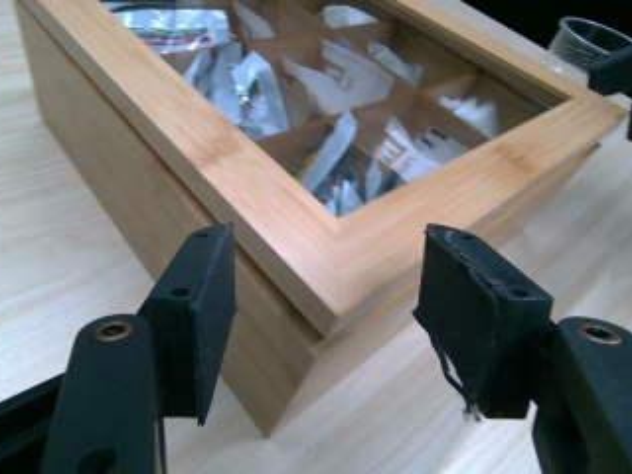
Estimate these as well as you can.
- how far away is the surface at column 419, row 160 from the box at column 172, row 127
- about 12.7 centimetres
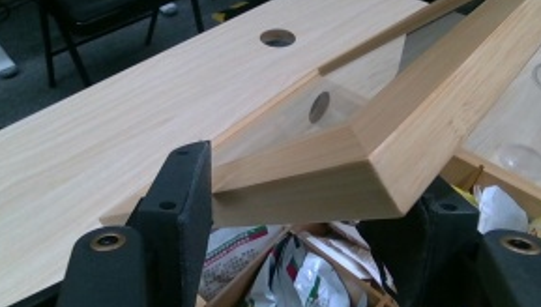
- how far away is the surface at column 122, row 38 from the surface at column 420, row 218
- about 183.2 centimetres
